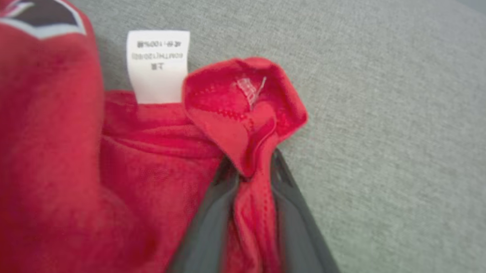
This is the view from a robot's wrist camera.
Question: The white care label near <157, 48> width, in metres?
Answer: I'd say 0.023 m.

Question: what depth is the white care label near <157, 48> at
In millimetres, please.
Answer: Around 85 mm.

